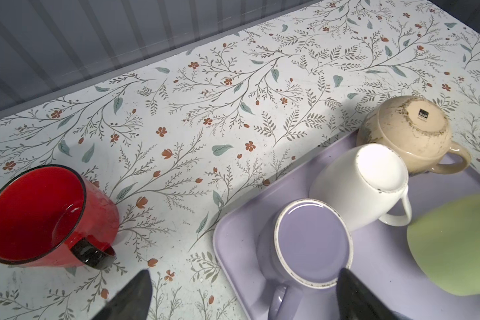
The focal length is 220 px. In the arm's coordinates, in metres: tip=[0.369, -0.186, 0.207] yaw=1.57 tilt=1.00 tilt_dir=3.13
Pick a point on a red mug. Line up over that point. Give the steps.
Red mug: at (50, 219)
Going straight down, the gripper lands at: (239, 291)
Error right in the image ≈ -0.229 m
Error up in the image ≈ 0.072 m
Image right, in the arm's axes = (cos(yaw), sin(yaw)) = (cos(1.57), sin(1.57)) = (0.001, 1.000)
Image up, in the arm's axes = (-sin(yaw), cos(yaw)) = (-1.000, 0.001)
Move = error right · image right + error up · image up = -0.229 · (0.001, 1.000) + 0.072 · (-1.000, 0.001) = (-0.072, -0.229) m
New position = tip + move = (0.369, -0.186) + (-0.072, -0.229) = (0.297, -0.415) m
Distance to move = √((-0.072)² + (-0.229)²) = 0.240 m
Lined up to begin with (within 0.02 m)? 0.240 ≥ 0.02, so no
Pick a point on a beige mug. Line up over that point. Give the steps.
Beige mug: at (406, 124)
Going straight down, the gripper lands at: (239, 291)
Error right in the image ≈ 0.201 m
Error up in the image ≈ 0.160 m
Image right, in the arm's axes = (cos(yaw), sin(yaw)) = (cos(1.57), sin(1.57)) = (0.001, 1.000)
Image up, in the arm's axes = (-sin(yaw), cos(yaw)) = (-1.000, 0.001)
Move = error right · image right + error up · image up = 0.201 · (0.001, 1.000) + 0.160 · (-1.000, 0.001) = (-0.160, 0.201) m
New position = tip + move = (0.369, -0.186) + (-0.160, 0.201) = (0.209, 0.015) m
Distance to move = √((-0.160)² + 0.201²) = 0.257 m
Lined up to begin with (within 0.02 m)? 0.257 ≥ 0.02, so no
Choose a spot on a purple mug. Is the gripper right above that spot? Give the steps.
Purple mug: at (305, 243)
Going straight down, the gripper lands at: (239, 291)
Error right in the image ≈ 0.061 m
Error up in the image ≈ 0.034 m
Image right, in the arm's axes = (cos(yaw), sin(yaw)) = (cos(1.57), sin(1.57)) = (0.001, 1.000)
Image up, in the arm's axes = (-sin(yaw), cos(yaw)) = (-1.000, 0.001)
Move = error right · image right + error up · image up = 0.061 · (0.001, 1.000) + 0.034 · (-1.000, 0.001) = (-0.034, 0.061) m
New position = tip + move = (0.369, -0.186) + (-0.034, 0.061) = (0.335, -0.125) m
Distance to move = √((-0.034)² + 0.061²) = 0.070 m
Lined up (within 0.02 m)? 0.070 ≥ 0.02, so no
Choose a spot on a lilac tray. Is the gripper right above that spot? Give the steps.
Lilac tray: at (459, 317)
Going straight down, the gripper lands at: (239, 291)
Error right in the image ≈ 0.254 m
Error up in the image ≈ -0.027 m
Image right, in the arm's axes = (cos(yaw), sin(yaw)) = (cos(1.57), sin(1.57)) = (0.001, 1.000)
Image up, in the arm's axes = (-sin(yaw), cos(yaw)) = (-1.000, 0.001)
Move = error right · image right + error up · image up = 0.254 · (0.001, 1.000) + (-0.027) · (-1.000, 0.001) = (0.027, 0.254) m
New position = tip + move = (0.369, -0.186) + (0.027, 0.254) = (0.396, 0.068) m
Distance to move = √(0.027² + 0.254²) = 0.255 m
Lined up (within 0.02 m)? 0.255 ≥ 0.02, so no
